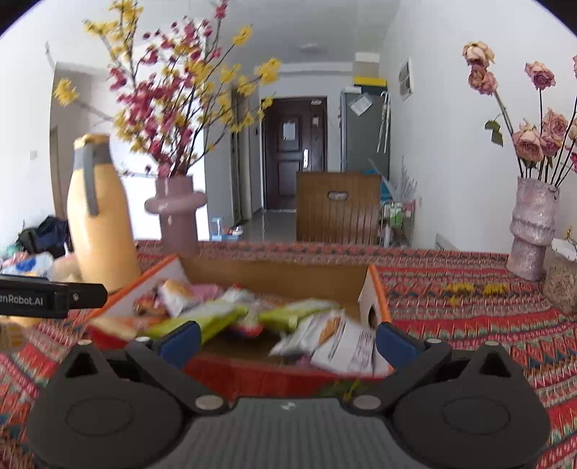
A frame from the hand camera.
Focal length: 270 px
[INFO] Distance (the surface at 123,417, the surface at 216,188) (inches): 127
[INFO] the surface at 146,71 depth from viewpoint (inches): 88
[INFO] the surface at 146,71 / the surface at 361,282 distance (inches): 134
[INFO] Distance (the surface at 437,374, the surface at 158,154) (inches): 22
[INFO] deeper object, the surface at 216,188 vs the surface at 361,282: surface at 216,188
